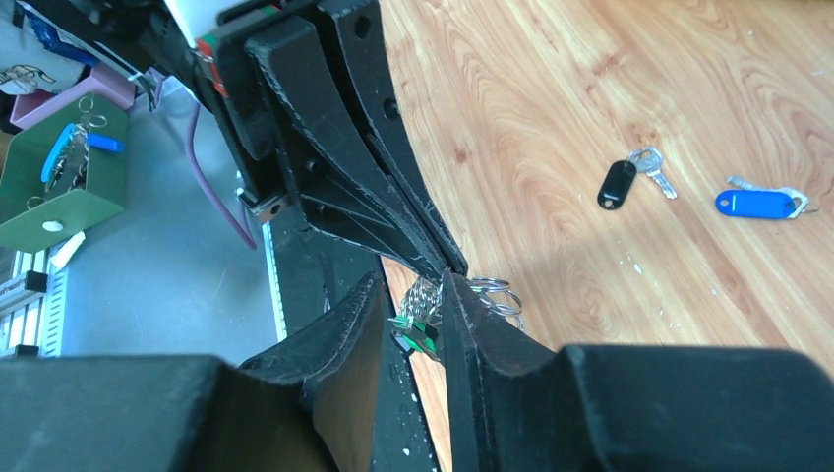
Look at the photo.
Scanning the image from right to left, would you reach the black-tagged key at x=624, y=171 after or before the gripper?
Before.
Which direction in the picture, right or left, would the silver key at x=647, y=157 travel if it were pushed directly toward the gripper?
Left.
